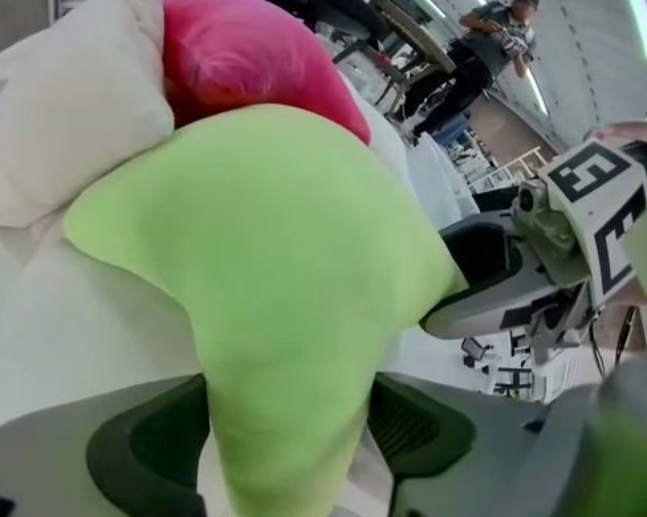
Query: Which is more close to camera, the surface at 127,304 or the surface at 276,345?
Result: The surface at 276,345, I think.
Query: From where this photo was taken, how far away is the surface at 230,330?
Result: Looks like 68 mm.
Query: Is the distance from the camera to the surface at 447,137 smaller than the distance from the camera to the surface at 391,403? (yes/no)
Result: No.
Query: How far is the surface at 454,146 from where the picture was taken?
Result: Maybe 4354 mm.
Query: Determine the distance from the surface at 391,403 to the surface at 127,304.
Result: It's about 165 mm.
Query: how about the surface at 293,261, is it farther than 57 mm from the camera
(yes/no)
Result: Yes.
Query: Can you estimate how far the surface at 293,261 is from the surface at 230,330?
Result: It comes to 37 mm.
